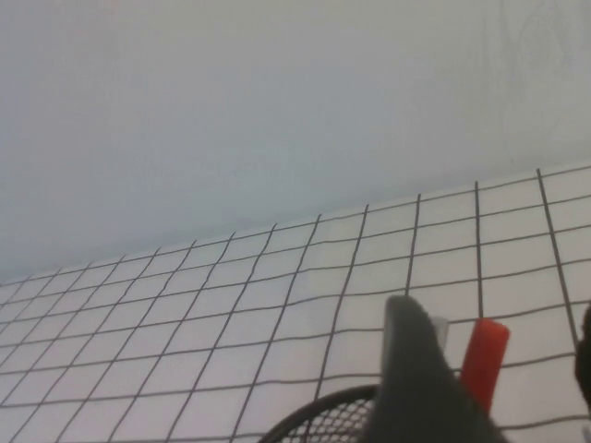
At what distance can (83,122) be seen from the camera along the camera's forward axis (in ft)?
1.85

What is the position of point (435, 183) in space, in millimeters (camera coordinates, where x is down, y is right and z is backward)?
(-40, 131, -499)

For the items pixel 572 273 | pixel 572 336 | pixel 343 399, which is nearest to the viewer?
pixel 343 399

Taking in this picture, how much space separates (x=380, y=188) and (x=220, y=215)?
6.76 inches

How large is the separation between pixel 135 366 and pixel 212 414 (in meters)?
0.11

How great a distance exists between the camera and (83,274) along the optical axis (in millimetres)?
646

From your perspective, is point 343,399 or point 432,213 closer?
point 343,399

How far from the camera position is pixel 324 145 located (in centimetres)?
50.7

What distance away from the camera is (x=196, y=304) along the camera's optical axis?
1.600 ft

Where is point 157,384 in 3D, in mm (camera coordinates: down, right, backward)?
(114, -95, -408)

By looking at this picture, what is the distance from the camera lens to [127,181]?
59.0cm

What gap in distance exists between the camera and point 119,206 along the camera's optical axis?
2.005ft

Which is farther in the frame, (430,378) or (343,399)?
(343,399)

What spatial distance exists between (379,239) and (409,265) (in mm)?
52

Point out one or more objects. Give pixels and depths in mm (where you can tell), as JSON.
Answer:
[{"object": "red-capped pen", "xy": [483, 356], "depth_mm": 148}, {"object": "grey pen", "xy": [440, 329]}]

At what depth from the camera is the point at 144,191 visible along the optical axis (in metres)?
0.59

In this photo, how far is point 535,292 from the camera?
348mm

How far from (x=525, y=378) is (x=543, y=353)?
0.066ft
